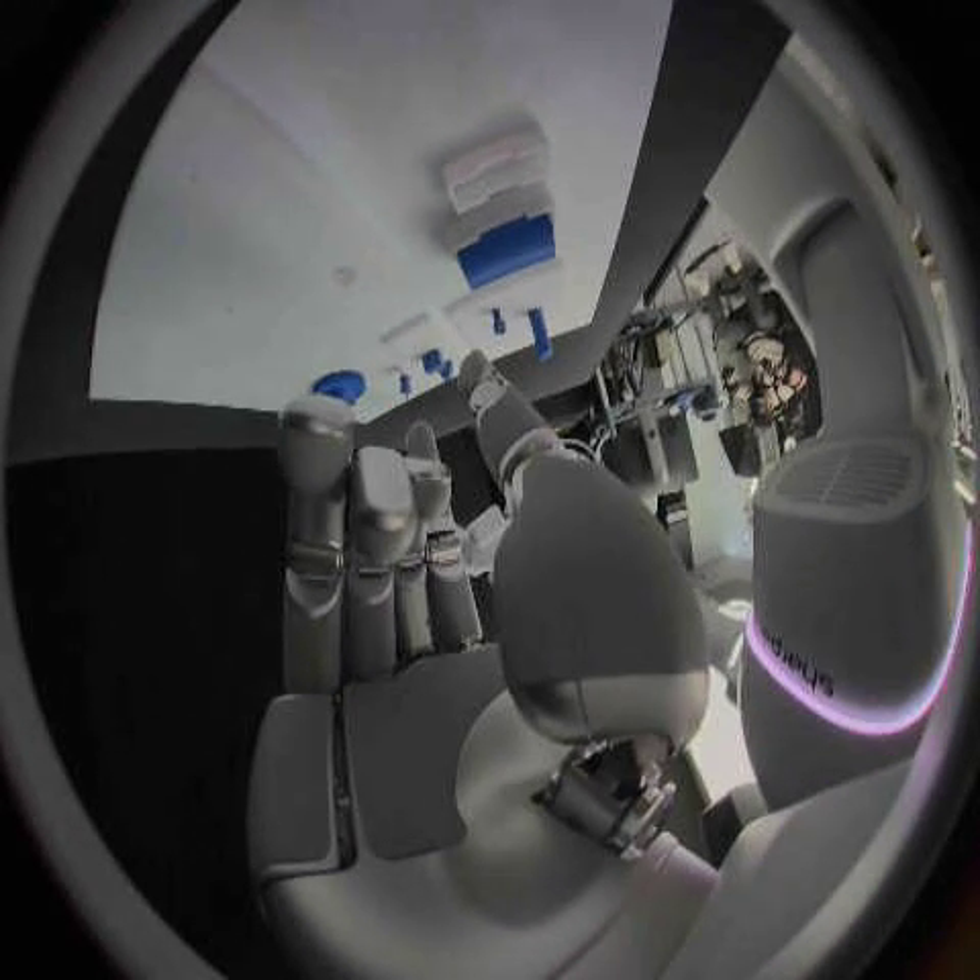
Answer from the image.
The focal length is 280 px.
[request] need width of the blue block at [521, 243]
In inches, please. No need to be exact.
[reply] The blue block at [521, 243]: about 1 in.
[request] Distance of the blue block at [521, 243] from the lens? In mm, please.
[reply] The depth is 151 mm.
